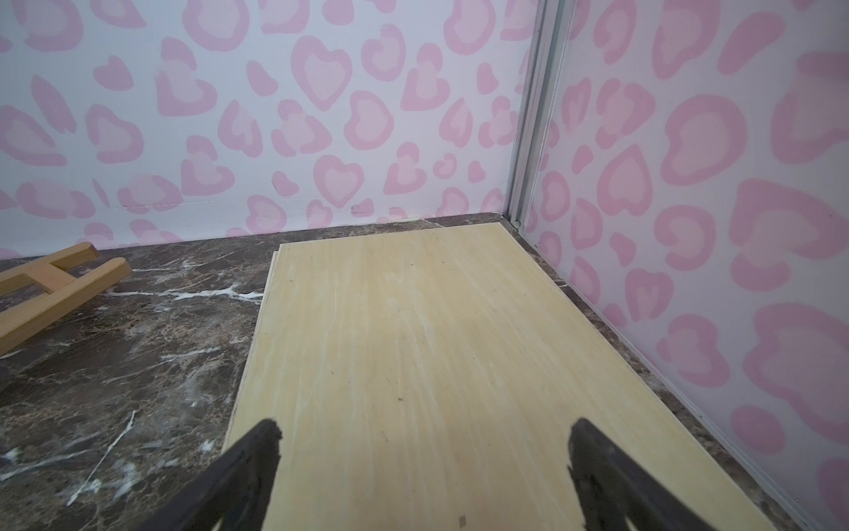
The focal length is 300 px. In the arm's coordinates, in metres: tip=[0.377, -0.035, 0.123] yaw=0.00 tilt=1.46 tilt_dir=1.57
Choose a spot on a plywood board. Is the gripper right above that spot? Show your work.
Plywood board: at (429, 367)
Spot straight below the gripper: below the picture
Offset right in the picture ≈ 0.005 m
Offset up in the picture ≈ 0.107 m
Picture right, in the arm's axes = (cos(yaw), sin(yaw)) = (cos(0.00), sin(0.00)) = (1.000, 0.000)
Picture up, in the arm's axes = (-sin(yaw), cos(yaw)) = (0.000, 1.000)
Move = offset right * picture right + offset up * picture up = 0.005 * (1.000, 0.000) + 0.107 * (0.000, 1.000) = (0.005, 0.107) m
Target = tip + move = (0.377, -0.035) + (0.005, 0.107) = (0.382, 0.072) m
Length of the move = sqrt(0.005^2 + 0.107^2) = 0.107 m
Lined up (within 0.02 m)? 0.107 >= 0.02, so no
